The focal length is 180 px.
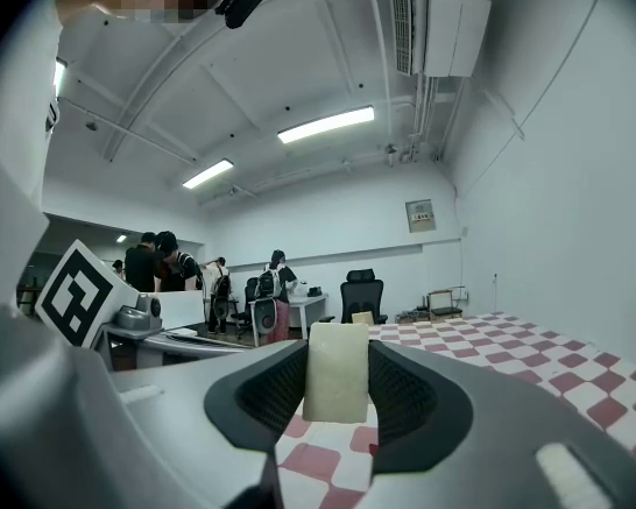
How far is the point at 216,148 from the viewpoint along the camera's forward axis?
2.753 meters

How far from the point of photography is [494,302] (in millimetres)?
1501

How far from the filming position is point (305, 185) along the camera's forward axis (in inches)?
138.28

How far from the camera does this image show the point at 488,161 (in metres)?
1.316

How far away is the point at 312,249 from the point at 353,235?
0.816m

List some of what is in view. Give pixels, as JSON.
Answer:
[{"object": "food", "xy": [338, 374]}]

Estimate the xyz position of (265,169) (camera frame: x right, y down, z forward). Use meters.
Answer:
(-1.091, -1.709, 3.364)

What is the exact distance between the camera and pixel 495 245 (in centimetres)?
145.3

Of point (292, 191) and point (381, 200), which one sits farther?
point (292, 191)

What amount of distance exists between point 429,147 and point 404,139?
0.476 metres

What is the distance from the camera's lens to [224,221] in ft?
14.427

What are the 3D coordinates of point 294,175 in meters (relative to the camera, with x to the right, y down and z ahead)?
(-0.498, -1.585, 3.401)

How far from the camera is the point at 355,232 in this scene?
3041mm

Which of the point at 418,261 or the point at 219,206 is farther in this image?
the point at 219,206

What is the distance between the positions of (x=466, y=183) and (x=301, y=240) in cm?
296.7

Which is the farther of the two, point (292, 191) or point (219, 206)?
point (219, 206)

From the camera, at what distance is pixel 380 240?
9.376 feet

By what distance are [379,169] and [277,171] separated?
1949mm
